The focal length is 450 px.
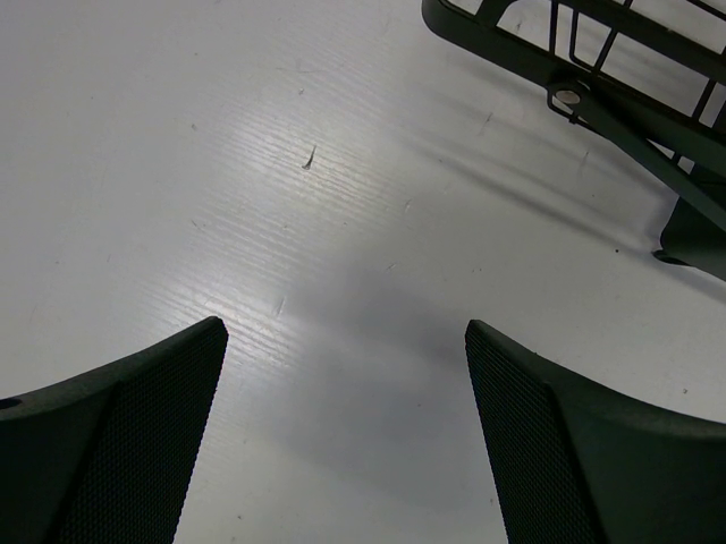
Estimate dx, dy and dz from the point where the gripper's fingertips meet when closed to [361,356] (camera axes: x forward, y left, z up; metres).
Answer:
(0.124, -0.006, -0.032)

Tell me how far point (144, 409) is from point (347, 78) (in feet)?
0.725

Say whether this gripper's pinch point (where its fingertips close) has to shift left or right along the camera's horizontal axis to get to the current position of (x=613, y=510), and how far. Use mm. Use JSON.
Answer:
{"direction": "right", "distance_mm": 42}

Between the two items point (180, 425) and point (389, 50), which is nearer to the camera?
point (180, 425)

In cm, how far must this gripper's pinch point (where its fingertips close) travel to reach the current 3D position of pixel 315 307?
12.3

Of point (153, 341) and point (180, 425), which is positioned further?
point (153, 341)

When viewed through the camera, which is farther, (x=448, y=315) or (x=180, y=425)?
(x=448, y=315)

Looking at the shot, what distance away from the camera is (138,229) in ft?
0.861

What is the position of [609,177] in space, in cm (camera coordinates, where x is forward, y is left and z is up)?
(27.0, -15.2, 6.0)

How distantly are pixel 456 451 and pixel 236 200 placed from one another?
0.207m

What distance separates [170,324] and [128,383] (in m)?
0.188

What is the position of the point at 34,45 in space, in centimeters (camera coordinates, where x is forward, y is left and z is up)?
(25.2, 18.7, 13.2)

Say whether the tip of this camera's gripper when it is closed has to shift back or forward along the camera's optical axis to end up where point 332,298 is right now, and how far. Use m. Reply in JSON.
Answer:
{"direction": "forward", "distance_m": 0.120}

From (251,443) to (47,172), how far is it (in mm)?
203

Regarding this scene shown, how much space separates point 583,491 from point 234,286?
0.229 metres

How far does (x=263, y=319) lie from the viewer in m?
0.269

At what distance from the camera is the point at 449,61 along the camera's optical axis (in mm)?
261

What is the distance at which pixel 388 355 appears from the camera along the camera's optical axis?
0.274 meters

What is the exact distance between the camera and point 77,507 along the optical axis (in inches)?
3.02

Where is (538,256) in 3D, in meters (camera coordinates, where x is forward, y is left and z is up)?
(0.272, -0.109, 0.011)

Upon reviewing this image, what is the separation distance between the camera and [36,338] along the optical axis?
265 millimetres

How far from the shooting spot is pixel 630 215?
27.2cm

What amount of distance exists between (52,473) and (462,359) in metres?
0.235

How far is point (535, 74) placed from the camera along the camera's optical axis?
0.147 meters

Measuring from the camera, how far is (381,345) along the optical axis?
273mm
